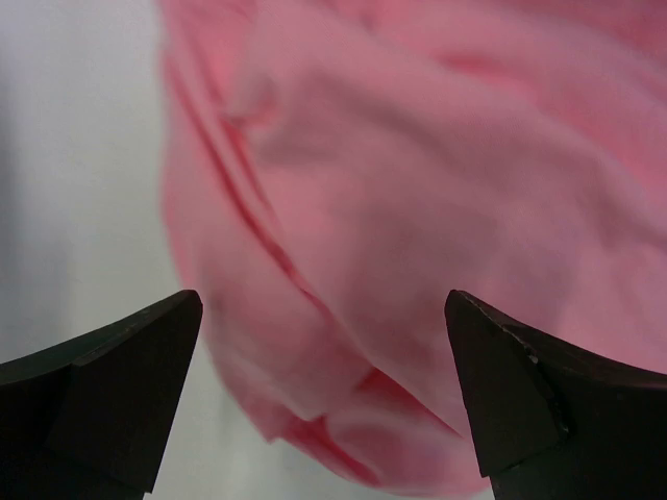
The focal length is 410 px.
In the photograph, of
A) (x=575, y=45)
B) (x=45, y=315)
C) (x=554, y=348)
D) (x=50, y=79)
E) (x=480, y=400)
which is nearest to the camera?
(x=554, y=348)

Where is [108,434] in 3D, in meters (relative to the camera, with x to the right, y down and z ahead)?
(-0.052, 0.041, 0.091)

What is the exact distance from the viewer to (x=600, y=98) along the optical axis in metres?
0.166

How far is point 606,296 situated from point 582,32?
0.112 metres

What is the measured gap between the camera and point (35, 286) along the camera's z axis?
22.8 cm

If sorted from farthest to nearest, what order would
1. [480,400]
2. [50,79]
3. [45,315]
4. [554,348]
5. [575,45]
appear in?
[45,315], [50,79], [575,45], [480,400], [554,348]

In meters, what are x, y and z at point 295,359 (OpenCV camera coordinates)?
(-0.019, 0.049, 0.190)

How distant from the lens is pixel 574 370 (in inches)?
2.92

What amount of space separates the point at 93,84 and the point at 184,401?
17.6 cm

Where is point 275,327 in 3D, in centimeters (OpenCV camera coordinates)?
(-2.8, 3.3, 18.8)

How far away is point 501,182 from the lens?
17.3 cm

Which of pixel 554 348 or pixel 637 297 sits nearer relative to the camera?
pixel 554 348

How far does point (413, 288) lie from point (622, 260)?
92 millimetres

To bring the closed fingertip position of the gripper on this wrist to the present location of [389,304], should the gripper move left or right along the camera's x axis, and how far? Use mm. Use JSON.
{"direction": "right", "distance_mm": 30}

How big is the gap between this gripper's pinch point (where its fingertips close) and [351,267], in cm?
3.6

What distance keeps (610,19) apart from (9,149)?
0.932 ft

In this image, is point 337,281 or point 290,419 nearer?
point 337,281

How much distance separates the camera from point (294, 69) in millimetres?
163

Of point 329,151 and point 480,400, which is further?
point 329,151

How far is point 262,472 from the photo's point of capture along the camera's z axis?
0.246 meters

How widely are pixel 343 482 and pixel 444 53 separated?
23.5 cm

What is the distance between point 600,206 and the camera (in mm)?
171

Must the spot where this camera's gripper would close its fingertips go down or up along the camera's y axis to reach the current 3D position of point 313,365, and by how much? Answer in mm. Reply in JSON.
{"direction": "down", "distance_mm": 35}

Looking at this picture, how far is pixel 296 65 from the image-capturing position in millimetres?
163

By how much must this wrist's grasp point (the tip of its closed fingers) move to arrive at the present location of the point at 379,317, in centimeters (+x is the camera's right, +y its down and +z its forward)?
(2.6, 1.2, 3.6)

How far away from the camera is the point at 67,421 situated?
78 mm

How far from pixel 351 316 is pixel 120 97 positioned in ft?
0.499
